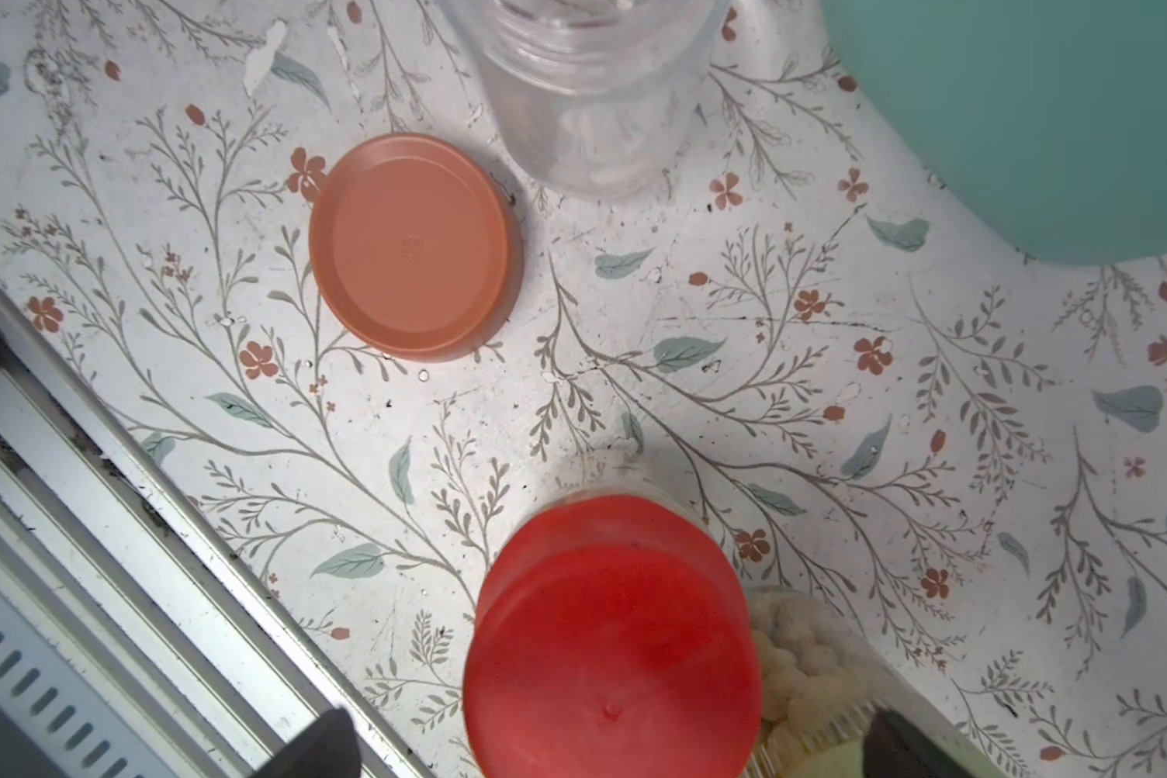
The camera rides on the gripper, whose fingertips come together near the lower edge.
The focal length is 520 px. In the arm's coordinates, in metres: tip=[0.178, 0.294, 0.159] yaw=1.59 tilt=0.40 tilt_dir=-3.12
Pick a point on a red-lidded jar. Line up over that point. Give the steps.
Red-lidded jar: pixel (611, 675)
Spot straight below the gripper: (615, 705)
Error right in the picture ≈ -0.002 m
Error up in the picture ≈ 0.006 m
Picture right, in the arm's axes = (cos(yaw), sin(yaw)) = (cos(1.59), sin(1.59)) = (-0.019, 1.000)
Picture up, in the arm's axes = (-sin(yaw), cos(yaw)) = (-1.000, -0.019)
Move = error right × picture right + error up × picture up = -0.002 × (-0.019, 1.000) + 0.006 × (-1.000, -0.019) = (-0.006, -0.002) m
New position = tip + move = (0.178, 0.294) + (-0.006, -0.002) = (0.172, 0.292) m
Length of the move = √((-0.006)² + (-0.002)²) = 0.006 m
Lined up to begin with (within 0.02 m)? 0.006 < 0.02, so yes
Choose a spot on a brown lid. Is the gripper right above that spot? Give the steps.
Brown lid: pixel (413, 232)
Spot straight below the gripper: (615, 705)
Error right in the picture ≈ -0.083 m
Error up in the picture ≈ 0.123 m
Picture right, in the arm's axes = (cos(yaw), sin(yaw)) = (cos(1.59), sin(1.59)) = (-0.019, 1.000)
Picture up, in the arm's axes = (-sin(yaw), cos(yaw)) = (-1.000, -0.019)
Move = error right × picture right + error up × picture up = -0.083 × (-0.019, 1.000) + 0.123 × (-1.000, -0.019) = (-0.121, -0.085) m
New position = tip + move = (0.178, 0.294) + (-0.121, -0.085) = (0.057, 0.209) m
Length of the move = √((-0.121)² + (-0.085)²) = 0.148 m
Lined up (within 0.02 m)? 0.148 ≥ 0.02, so no
